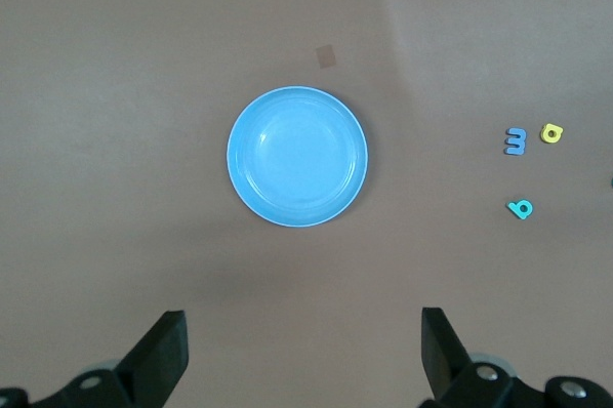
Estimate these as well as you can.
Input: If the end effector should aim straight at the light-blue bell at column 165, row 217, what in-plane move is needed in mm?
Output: Not in view.
Input: In the gripper's camera frame: up or down to point at the blue plate at column 296, row 156?
Output: Up.
